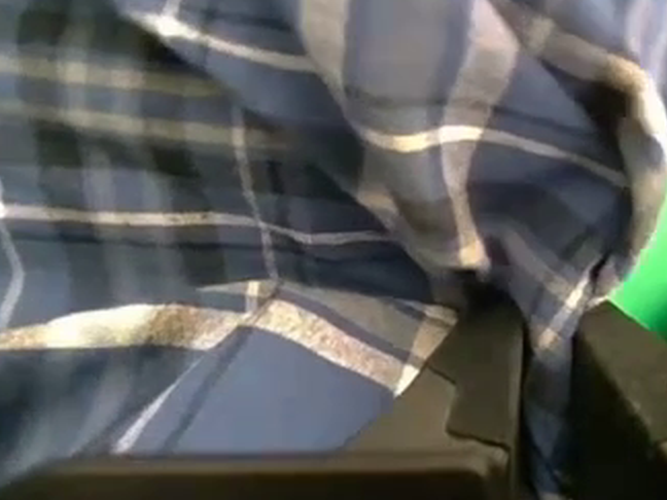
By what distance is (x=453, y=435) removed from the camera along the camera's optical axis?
5.9 centimetres

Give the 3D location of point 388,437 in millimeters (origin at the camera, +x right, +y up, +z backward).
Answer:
(5, -17, -60)

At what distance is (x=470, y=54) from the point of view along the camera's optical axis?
0.304 ft

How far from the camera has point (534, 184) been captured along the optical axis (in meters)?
0.10

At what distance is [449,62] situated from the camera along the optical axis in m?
0.09

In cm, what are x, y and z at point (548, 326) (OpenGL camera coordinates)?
(3.0, -1.1, -8.9)

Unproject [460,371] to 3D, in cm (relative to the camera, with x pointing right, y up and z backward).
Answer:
(1.4, -1.3, -7.1)

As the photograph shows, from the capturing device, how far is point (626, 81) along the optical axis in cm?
8.7

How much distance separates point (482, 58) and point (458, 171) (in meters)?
0.02

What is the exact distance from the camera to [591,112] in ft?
0.30

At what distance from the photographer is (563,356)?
84 mm

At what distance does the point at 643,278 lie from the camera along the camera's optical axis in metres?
0.32

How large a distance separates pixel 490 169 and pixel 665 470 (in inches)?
2.10

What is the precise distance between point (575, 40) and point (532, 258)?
0.03 metres

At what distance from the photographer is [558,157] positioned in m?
0.09
